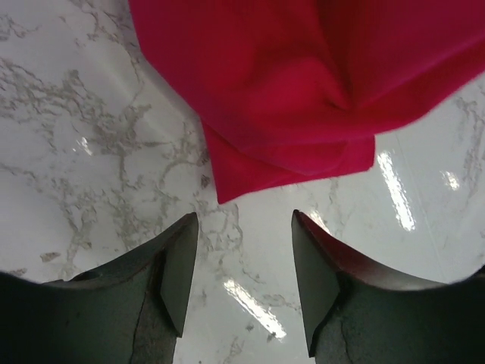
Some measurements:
Relative to my gripper, is the cloth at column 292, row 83 on the left or the right?
=> right
I want to know how far the cloth is from the camera. Round it.
=> 0.13 m
